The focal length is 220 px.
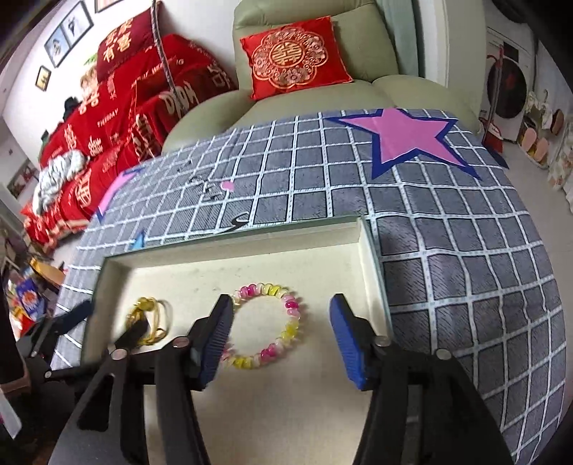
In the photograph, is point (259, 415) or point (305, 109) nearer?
point (259, 415)

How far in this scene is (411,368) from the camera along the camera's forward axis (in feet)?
0.203

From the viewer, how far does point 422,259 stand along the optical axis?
153mm

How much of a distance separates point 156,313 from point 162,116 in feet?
2.712

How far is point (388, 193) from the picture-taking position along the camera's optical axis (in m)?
0.199

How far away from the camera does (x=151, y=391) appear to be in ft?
0.468

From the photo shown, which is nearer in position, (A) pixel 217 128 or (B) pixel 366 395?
(B) pixel 366 395

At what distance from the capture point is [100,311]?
18.6 centimetres

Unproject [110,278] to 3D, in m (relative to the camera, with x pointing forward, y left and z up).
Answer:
(0.211, 0.211, -0.042)

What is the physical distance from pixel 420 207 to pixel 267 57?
867 millimetres

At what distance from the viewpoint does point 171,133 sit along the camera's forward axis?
2.022ft

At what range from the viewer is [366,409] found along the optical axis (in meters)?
0.108

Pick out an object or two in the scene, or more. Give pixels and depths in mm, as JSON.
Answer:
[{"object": "grey checked cloth", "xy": [447, 250], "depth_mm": 150}, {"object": "green armchair", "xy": [322, 82], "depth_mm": 648}, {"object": "tray", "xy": [370, 258], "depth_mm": 137}, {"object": "red-draped sofa", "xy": [118, 107], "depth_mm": 1025}]

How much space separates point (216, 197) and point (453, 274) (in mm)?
262

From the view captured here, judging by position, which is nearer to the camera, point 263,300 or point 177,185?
point 263,300

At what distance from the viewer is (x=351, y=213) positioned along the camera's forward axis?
19.6cm

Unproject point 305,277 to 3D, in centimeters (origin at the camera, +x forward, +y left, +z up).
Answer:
(17.1, -2.0, -2.6)

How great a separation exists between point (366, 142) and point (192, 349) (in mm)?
288
